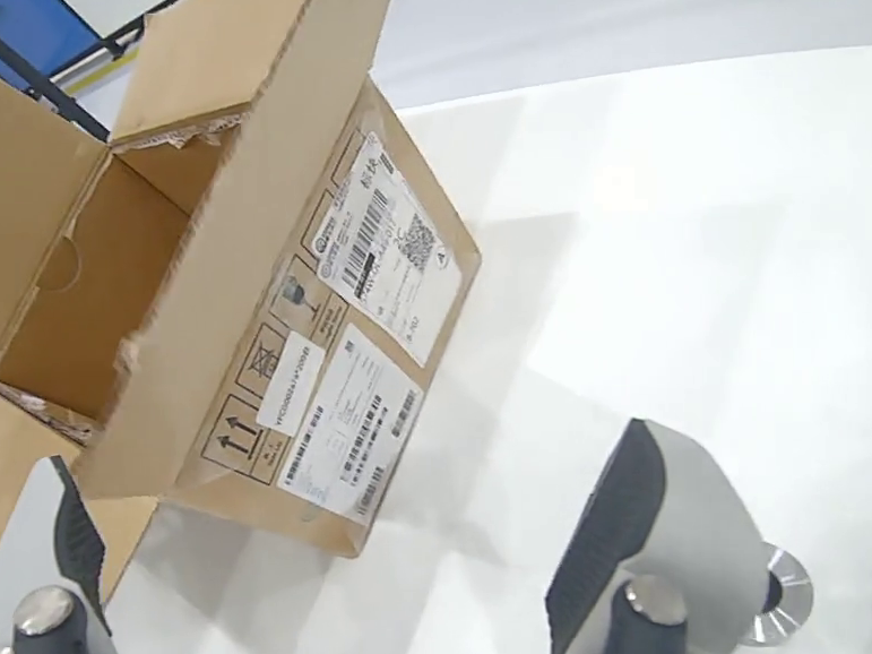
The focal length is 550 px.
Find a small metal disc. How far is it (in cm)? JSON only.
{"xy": [783, 597], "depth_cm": 19.6}
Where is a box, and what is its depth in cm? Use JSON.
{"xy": [331, 340], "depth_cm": 31.4}
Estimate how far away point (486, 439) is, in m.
0.351
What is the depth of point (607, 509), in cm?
9.1
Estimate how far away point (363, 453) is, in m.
0.357
